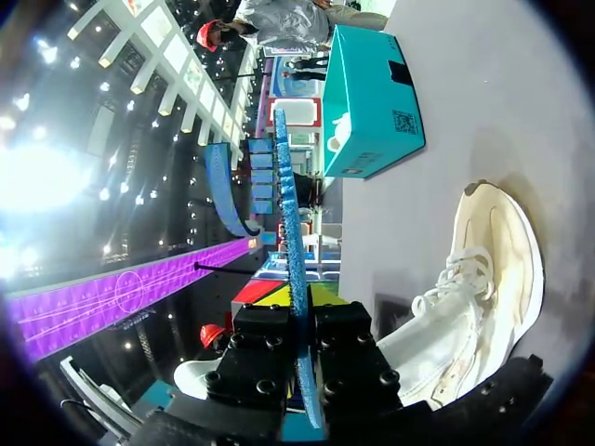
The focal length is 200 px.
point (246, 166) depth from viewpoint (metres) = 7.432
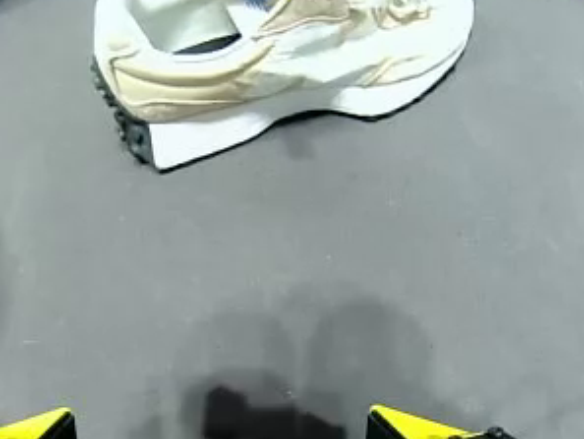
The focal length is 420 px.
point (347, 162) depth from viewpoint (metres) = 0.280
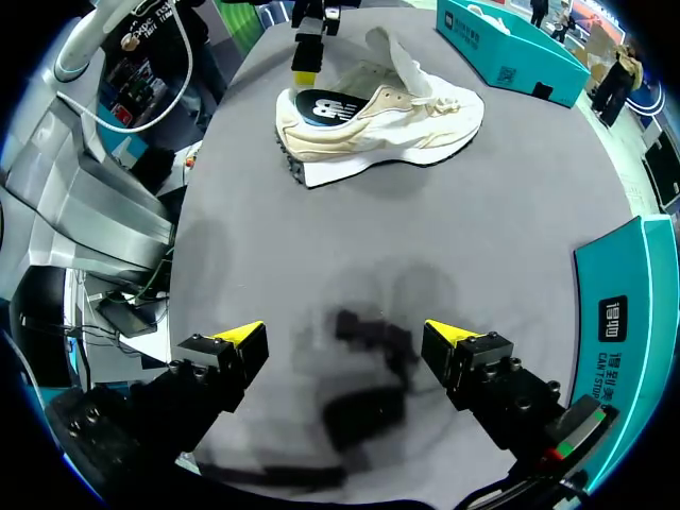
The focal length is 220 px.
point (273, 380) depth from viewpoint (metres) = 0.221
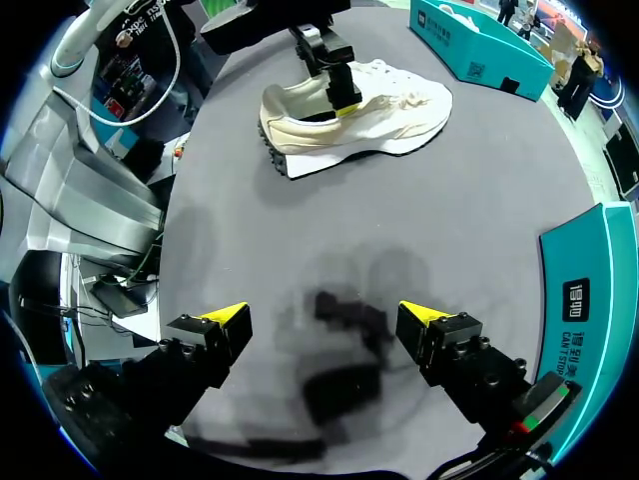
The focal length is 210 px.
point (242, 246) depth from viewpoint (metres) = 0.267
